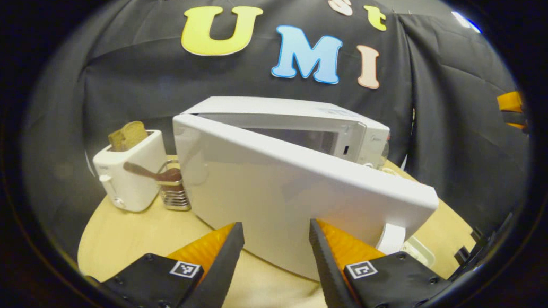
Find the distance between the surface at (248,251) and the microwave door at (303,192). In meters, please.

0.24

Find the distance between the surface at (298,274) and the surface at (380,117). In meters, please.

1.05

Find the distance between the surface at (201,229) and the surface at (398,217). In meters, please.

0.36

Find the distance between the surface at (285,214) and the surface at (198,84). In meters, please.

0.63

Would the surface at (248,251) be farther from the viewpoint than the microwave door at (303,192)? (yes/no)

Yes.

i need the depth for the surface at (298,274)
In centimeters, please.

23

